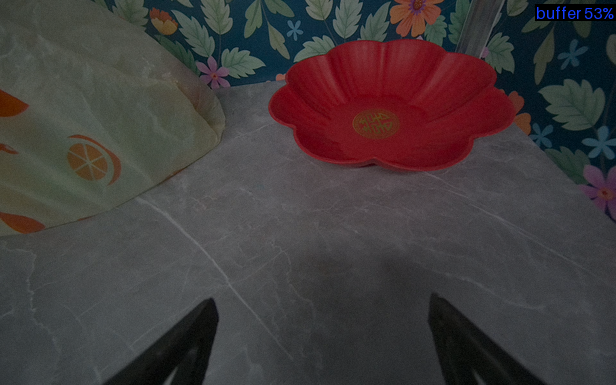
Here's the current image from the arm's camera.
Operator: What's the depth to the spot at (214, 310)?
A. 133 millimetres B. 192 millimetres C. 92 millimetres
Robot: C. 92 millimetres
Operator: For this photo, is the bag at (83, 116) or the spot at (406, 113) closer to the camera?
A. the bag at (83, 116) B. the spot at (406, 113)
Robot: A. the bag at (83, 116)
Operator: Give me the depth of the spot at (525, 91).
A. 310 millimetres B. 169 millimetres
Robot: A. 310 millimetres
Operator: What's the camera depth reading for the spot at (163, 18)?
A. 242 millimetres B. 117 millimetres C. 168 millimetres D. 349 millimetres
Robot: D. 349 millimetres
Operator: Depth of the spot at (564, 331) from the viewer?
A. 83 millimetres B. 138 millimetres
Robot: B. 138 millimetres
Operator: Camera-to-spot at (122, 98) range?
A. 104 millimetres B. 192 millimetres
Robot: B. 192 millimetres
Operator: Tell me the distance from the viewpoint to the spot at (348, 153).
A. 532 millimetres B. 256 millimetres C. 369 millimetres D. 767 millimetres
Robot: B. 256 millimetres
